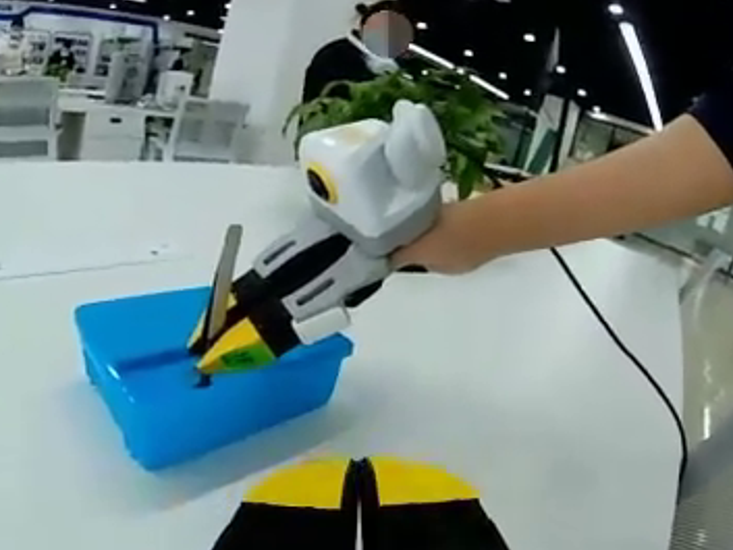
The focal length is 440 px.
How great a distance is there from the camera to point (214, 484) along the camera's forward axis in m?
0.219

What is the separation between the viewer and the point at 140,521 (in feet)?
0.579

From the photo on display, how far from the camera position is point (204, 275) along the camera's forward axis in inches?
18.55

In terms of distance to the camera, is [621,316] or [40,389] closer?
[40,389]

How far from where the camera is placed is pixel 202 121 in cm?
241.0

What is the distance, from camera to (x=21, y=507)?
14.8 cm

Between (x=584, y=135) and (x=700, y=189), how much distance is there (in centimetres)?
594.6

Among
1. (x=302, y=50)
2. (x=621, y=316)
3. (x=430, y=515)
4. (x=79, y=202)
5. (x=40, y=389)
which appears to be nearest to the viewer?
(x=430, y=515)

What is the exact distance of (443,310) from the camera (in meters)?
0.545

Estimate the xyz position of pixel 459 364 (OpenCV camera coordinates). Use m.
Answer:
(0.093, 0.089, 0.422)

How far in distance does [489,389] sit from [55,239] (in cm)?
52.2

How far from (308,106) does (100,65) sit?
5.759m

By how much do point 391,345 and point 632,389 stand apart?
0.979ft

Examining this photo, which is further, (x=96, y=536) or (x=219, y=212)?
(x=219, y=212)

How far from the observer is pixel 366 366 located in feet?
1.253

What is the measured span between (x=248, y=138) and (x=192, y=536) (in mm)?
3282

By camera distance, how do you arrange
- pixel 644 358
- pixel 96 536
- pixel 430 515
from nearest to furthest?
pixel 430 515, pixel 96 536, pixel 644 358

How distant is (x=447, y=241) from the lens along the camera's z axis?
0.911ft

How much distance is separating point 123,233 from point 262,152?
111.11 inches

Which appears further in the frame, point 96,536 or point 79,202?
point 79,202

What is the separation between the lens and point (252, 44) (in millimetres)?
3083

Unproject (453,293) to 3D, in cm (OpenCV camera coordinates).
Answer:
(12.3, 2.7, 60.9)

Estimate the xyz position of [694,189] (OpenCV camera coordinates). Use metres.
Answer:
(0.221, -0.054, 0.230)
